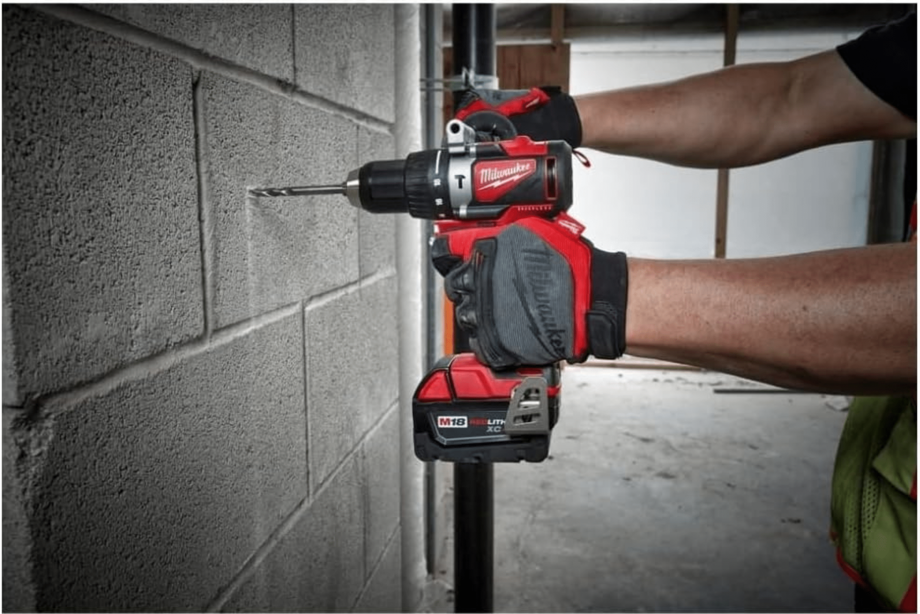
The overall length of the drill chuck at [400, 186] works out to 83 mm.
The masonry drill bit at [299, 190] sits 754 mm from the camera.
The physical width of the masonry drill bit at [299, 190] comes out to 8 mm.
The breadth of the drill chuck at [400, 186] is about 43 mm.
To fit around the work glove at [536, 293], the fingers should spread 119 mm.
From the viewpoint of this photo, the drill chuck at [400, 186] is 742 mm away.
